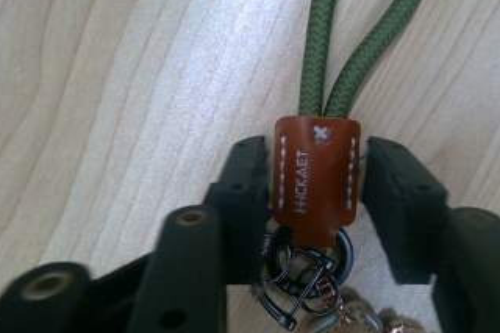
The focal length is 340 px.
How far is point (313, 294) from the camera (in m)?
0.110
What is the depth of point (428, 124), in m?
0.110
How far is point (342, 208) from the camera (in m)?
0.096
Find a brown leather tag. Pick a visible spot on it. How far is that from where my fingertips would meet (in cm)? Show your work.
Where the fingertips would meet: pixel (310, 155), depth ~ 10.8 cm
Brown leather tag: pixel (316, 141), depth ~ 9.7 cm
Forward = object depth - fingertip depth = 9.7 - 10.8 = -1.1 cm
Right of the fingertips ~ 0.1 cm
Down from the fingertips ~ -0.4 cm
Distance = sqrt(forward**2 + right**2 + down**2) = sqrt((-1.1)**2 + 0.1**2 + (-0.4)**2) = 1.2 cm
